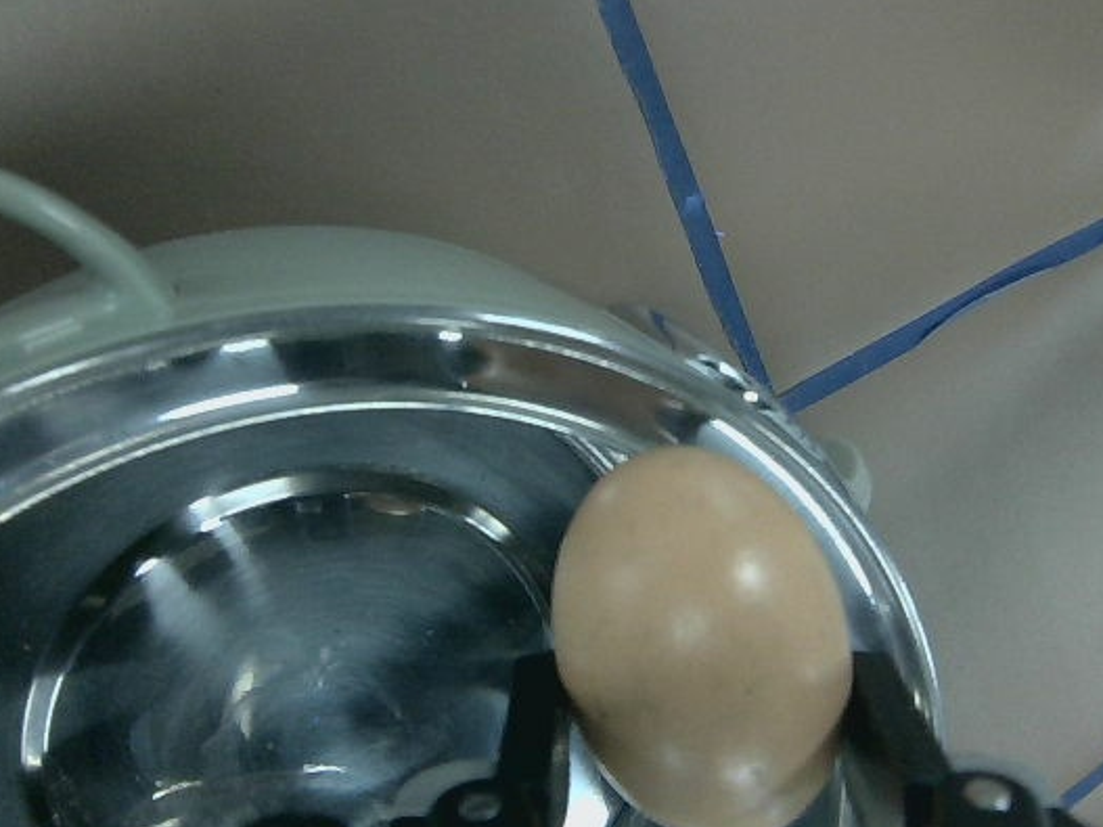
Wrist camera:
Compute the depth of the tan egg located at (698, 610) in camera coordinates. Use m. Roughly 0.138 meters.
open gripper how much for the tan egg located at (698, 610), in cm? 4.3 centimeters, roughly.
